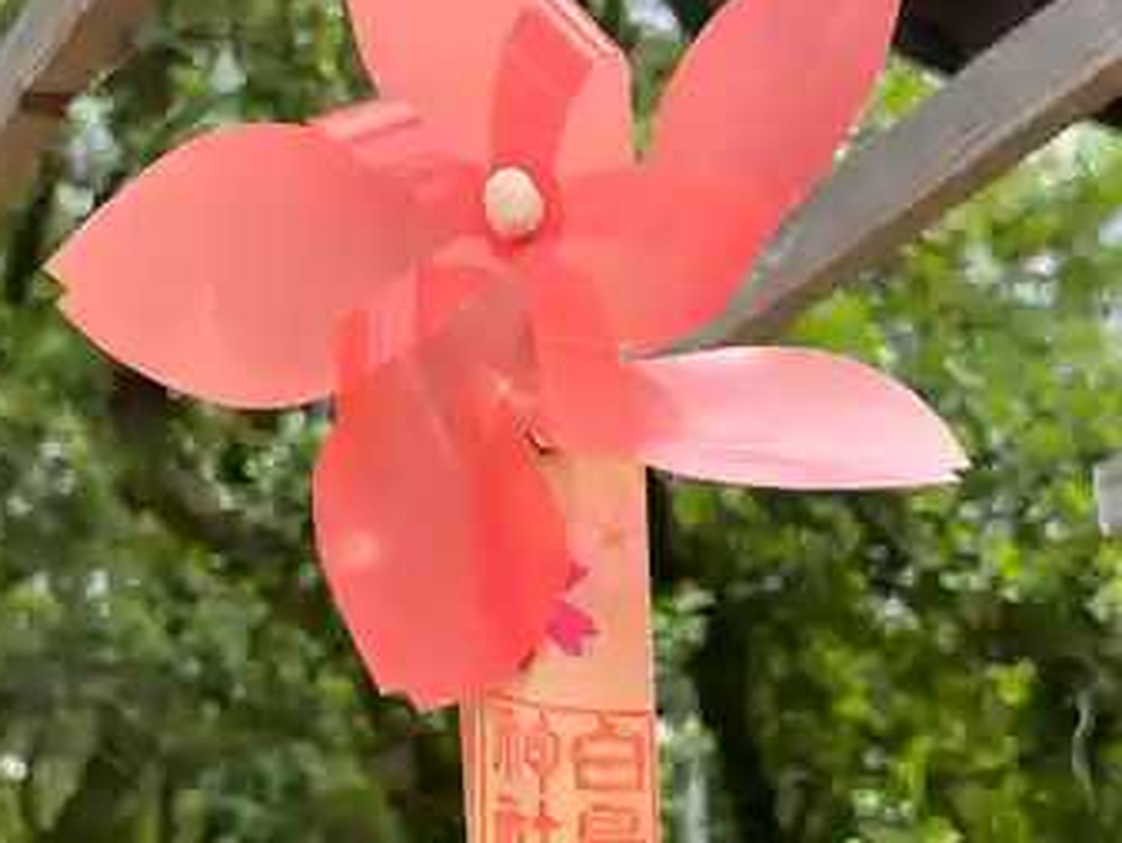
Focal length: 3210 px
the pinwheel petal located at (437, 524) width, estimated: 3.3 cm
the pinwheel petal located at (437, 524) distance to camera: 44.0 cm
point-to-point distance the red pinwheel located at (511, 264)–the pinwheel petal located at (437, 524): 3.7 cm
